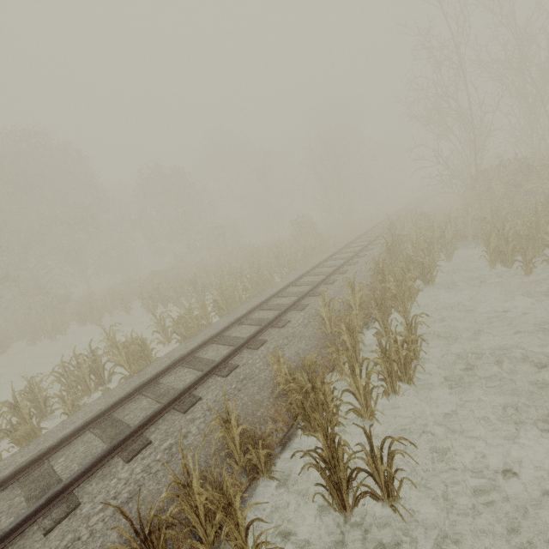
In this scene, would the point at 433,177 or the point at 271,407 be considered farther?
the point at 433,177

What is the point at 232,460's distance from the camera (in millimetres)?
4715

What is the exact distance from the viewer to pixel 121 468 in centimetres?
479

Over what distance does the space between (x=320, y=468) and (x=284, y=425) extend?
189 cm

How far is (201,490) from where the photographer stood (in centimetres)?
347

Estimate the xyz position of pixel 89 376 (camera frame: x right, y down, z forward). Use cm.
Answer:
(-625, 344, 928)

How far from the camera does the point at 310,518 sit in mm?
4207

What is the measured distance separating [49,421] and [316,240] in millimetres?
16211

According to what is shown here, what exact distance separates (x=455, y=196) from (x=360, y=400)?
28.8 metres

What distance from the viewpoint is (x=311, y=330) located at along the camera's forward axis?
26.7ft

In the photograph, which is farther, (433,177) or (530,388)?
(433,177)

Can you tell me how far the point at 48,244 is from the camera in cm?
2070

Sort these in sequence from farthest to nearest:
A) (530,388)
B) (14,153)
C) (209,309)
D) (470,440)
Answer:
(14,153), (209,309), (530,388), (470,440)

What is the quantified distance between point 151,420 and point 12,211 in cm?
2397

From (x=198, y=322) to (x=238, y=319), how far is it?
105 inches

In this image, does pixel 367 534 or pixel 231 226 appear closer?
pixel 367 534

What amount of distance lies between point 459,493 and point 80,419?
8.02 meters

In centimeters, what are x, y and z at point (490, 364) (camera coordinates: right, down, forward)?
(472, 198, 601)

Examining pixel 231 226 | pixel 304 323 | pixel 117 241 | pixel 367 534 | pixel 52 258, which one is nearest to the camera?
pixel 367 534

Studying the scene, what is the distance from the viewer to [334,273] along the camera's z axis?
12305 mm

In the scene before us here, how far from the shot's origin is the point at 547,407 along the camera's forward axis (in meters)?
4.74

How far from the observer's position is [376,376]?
6734 millimetres

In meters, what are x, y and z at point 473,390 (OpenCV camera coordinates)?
(3.99, 2.34, 5.52)
